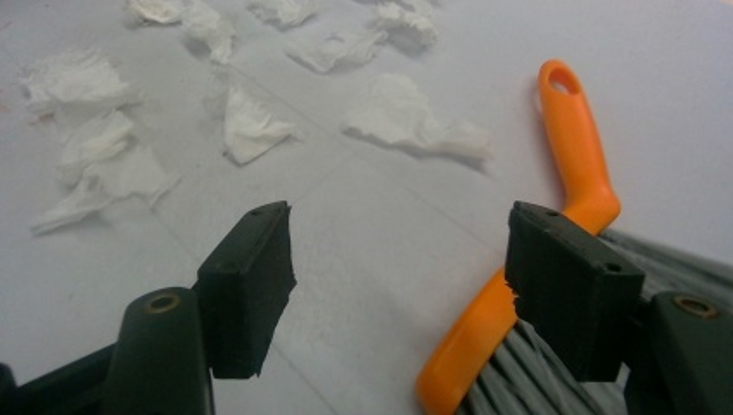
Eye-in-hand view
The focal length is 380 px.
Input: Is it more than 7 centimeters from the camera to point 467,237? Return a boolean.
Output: True
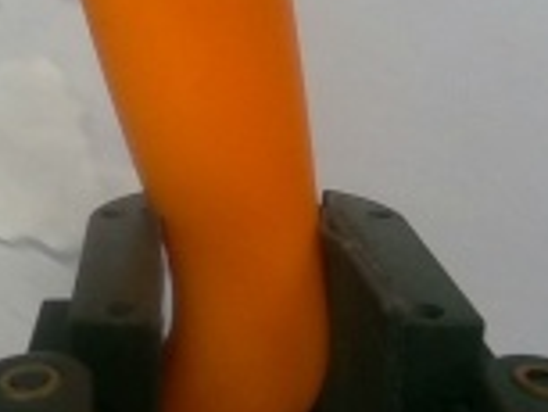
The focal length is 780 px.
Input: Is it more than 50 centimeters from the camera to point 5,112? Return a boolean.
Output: False
